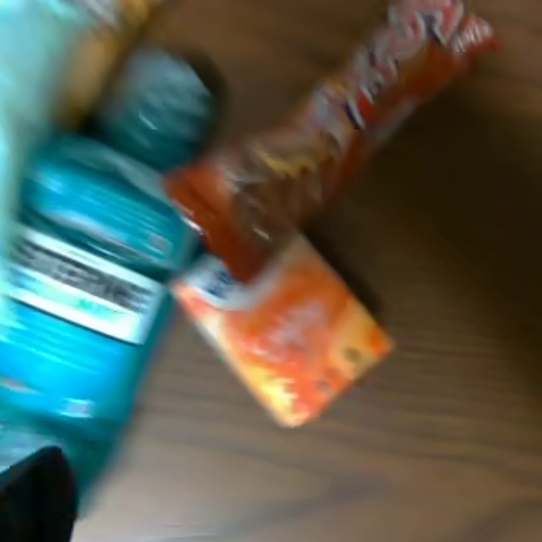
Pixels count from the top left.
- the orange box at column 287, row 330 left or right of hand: left
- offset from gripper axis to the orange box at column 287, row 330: left by 12 millimetres; down by 28 millimetres
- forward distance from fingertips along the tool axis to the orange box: 106 millimetres
